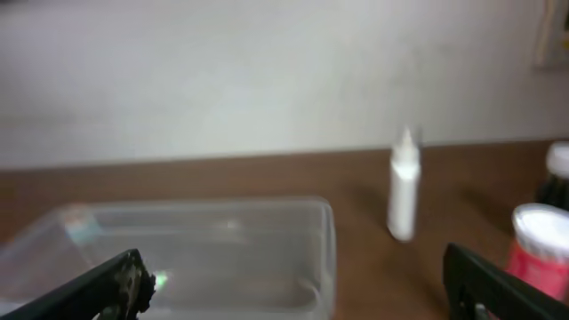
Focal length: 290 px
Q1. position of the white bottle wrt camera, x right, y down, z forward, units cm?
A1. (13.8, 3.0, 32.5)

